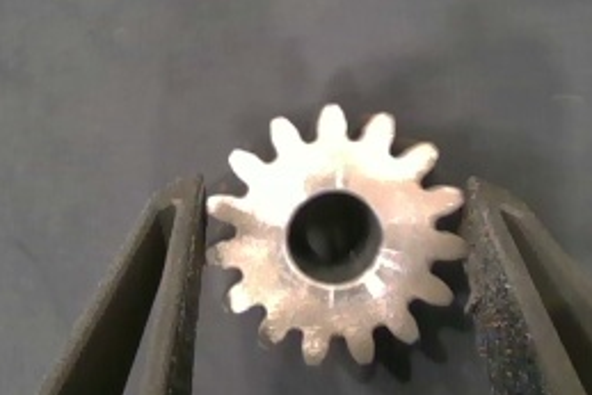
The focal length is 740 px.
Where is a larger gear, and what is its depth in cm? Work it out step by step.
Position in the image: (344, 202)
Edges: (331, 106), (342, 336)
Size in the image = √((342 - 331)² + (336 - 106)²) = 230 px
Actual size ≈ 4.1 cm
Distance = focal length × actual size / size in the image = 740 × 4.1 / 230 = 13.2 cm
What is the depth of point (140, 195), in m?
0.154
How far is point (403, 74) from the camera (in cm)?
14.5
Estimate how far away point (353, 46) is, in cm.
14.6
